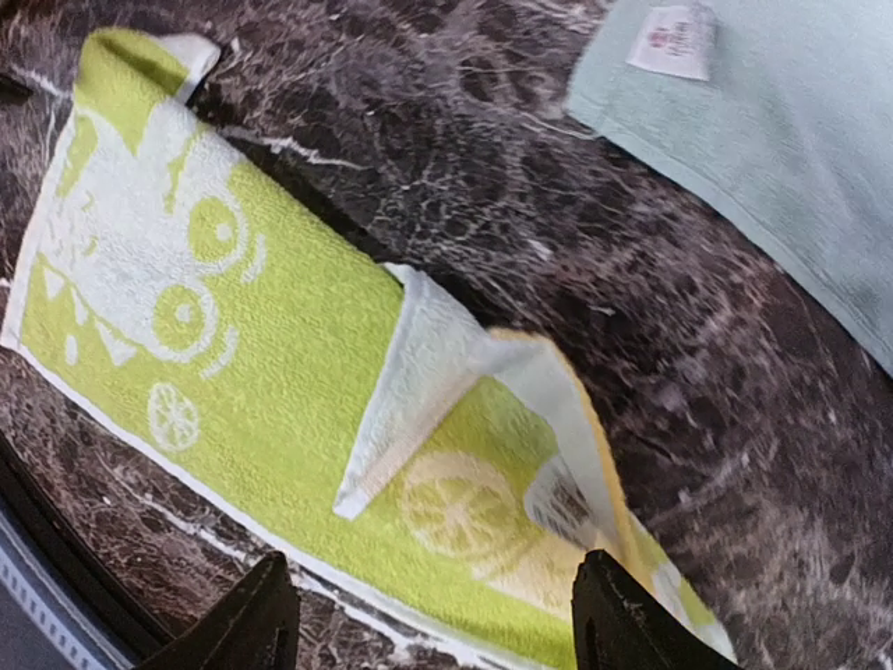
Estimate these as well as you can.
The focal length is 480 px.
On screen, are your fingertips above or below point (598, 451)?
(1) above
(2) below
2
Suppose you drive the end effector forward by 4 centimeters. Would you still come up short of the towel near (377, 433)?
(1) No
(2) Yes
2
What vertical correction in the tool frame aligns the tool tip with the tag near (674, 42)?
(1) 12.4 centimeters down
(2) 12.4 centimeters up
2
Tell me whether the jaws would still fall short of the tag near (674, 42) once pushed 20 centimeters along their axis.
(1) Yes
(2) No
2
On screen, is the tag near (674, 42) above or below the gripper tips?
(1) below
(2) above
2
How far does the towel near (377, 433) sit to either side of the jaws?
1.9 centimeters left
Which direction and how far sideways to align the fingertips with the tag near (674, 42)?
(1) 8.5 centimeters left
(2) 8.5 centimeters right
2
